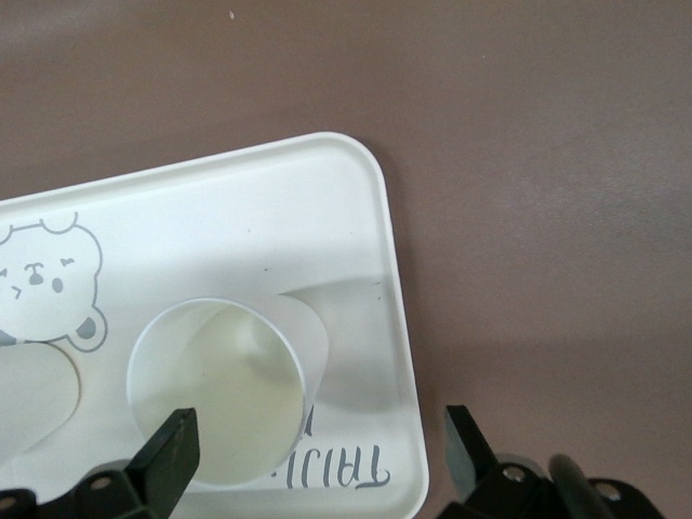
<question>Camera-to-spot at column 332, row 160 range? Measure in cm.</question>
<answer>23.1 cm.</answer>
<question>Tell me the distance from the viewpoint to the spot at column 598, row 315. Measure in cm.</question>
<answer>21.5 cm.</answer>
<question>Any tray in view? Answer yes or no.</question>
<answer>Yes.</answer>
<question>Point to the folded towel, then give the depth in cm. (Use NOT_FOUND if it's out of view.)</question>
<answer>NOT_FOUND</answer>
